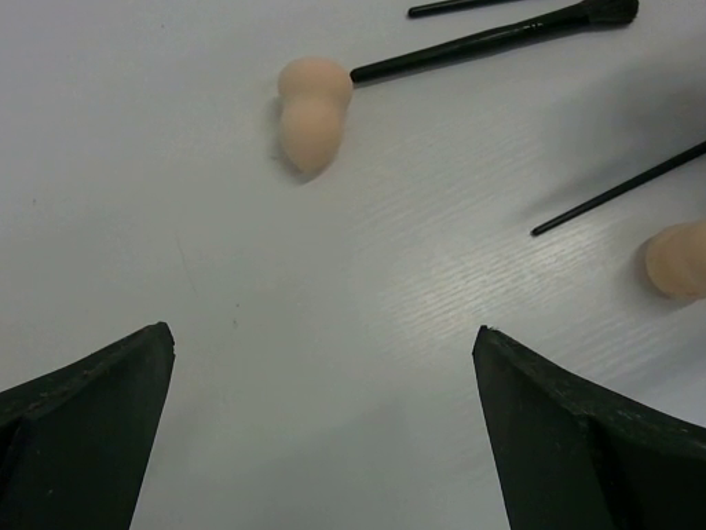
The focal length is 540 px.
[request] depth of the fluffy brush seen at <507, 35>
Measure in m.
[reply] 0.307 metres
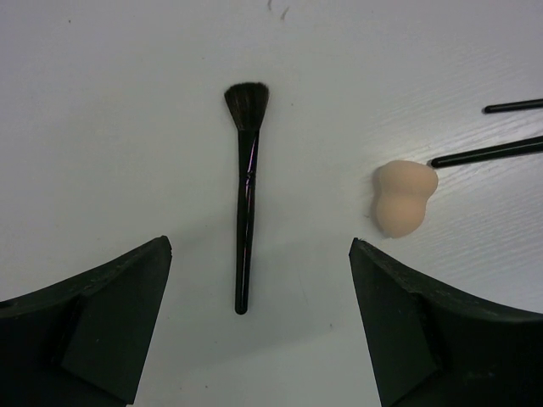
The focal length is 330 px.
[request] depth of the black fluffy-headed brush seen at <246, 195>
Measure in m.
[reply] 0.273 metres
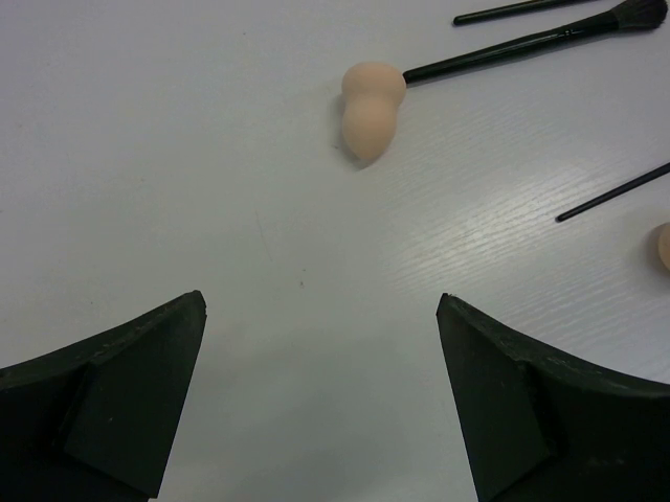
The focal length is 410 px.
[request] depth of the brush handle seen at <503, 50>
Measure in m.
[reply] 0.265 metres
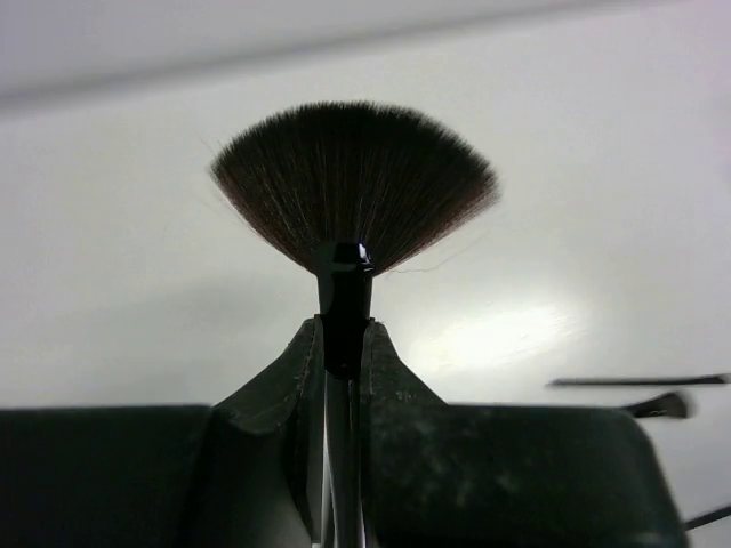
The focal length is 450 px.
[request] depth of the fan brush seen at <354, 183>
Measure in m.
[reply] 0.123 metres
